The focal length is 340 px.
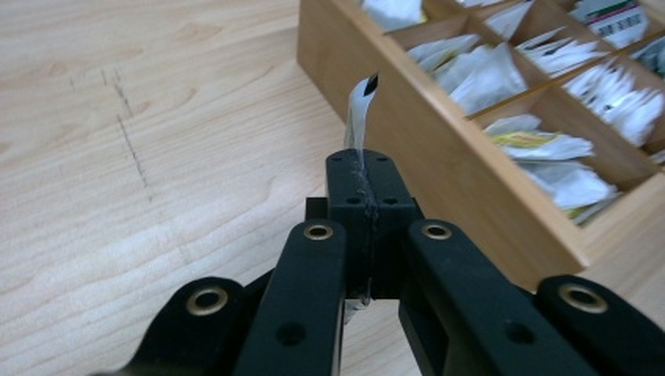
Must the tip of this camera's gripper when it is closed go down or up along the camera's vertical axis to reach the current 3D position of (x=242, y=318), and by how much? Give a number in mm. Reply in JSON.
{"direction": "down", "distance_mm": 21}

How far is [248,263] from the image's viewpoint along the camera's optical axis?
0.609 ft

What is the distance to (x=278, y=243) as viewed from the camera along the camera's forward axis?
19.4cm

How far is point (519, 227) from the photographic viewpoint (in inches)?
5.89

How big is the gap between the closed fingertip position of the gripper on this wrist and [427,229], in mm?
34

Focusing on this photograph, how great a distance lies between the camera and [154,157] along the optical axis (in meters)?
0.213

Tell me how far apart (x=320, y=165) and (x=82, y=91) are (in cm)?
17.3

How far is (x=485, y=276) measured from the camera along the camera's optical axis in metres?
0.063

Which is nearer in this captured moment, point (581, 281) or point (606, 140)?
point (581, 281)

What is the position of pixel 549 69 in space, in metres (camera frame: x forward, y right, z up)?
(0.200, 0.128, 0.070)

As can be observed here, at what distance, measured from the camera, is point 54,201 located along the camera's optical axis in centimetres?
19.0

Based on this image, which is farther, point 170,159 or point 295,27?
point 295,27

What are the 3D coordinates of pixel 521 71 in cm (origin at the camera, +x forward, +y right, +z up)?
(19.9, 11.1, 6.9)

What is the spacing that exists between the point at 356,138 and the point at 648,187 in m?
0.142

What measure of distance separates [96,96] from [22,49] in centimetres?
7.5

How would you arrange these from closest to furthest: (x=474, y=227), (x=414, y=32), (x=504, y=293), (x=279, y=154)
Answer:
(x=504, y=293) → (x=474, y=227) → (x=414, y=32) → (x=279, y=154)

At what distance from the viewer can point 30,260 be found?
17.2 cm

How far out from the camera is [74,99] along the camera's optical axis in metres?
0.229

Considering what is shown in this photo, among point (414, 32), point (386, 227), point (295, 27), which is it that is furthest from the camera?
point (295, 27)

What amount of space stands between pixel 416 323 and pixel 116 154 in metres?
0.210

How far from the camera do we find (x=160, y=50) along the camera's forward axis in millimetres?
265

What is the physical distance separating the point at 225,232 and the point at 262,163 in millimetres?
52

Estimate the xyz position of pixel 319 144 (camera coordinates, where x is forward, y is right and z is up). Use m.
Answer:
(0.236, -0.009, 0.030)

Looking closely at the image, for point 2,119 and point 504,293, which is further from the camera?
point 2,119

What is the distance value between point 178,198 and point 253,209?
0.146ft

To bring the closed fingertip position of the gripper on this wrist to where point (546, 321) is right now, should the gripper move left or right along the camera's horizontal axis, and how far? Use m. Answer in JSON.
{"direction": "right", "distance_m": 0.023}

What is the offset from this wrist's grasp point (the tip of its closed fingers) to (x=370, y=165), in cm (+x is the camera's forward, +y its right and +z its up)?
(0.4, 0.3, 1.0)
